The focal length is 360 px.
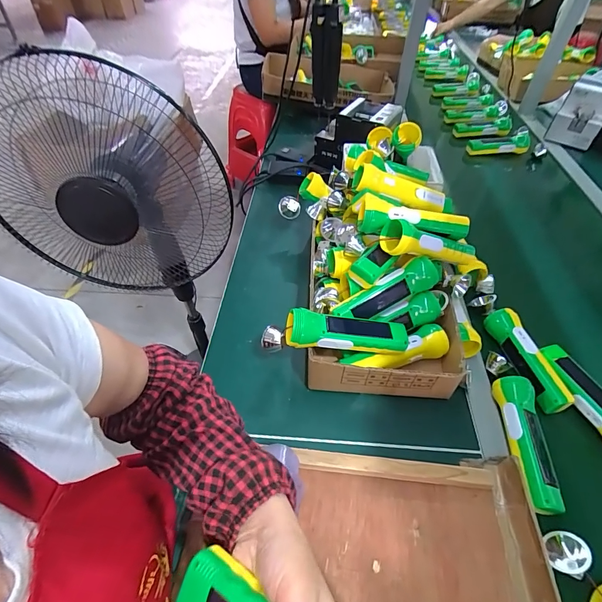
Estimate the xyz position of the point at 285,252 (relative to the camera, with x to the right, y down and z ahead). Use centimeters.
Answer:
(-3.3, -10.4, 75.9)

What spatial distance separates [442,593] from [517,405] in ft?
0.806

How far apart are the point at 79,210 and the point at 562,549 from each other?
0.805 meters

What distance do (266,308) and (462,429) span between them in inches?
14.21

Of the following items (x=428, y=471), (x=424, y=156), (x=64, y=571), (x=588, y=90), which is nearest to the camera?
(x=64, y=571)

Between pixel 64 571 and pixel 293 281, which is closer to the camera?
pixel 64 571

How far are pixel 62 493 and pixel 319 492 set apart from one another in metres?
0.308

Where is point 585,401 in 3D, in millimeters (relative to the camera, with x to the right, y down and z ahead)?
(401, 141, 503)

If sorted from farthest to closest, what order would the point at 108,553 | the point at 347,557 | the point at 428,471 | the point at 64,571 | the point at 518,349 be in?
the point at 518,349, the point at 428,471, the point at 347,557, the point at 108,553, the point at 64,571

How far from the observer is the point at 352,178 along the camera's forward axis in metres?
0.677

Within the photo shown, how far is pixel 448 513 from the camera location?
0.416 metres

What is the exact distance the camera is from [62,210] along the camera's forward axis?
23.40 inches

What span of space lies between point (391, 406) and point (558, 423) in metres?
0.245

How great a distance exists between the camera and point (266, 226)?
82.4 centimetres

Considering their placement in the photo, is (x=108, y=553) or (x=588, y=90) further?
(x=588, y=90)

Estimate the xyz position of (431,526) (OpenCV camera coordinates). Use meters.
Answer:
(0.150, 0.259, 0.410)

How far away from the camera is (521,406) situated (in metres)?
0.481

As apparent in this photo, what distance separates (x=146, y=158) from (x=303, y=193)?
0.973ft

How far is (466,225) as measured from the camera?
54.5 centimetres

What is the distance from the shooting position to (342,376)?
0.484m

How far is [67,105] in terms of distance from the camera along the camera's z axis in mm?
628

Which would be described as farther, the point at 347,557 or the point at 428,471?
the point at 428,471

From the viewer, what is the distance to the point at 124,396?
337mm
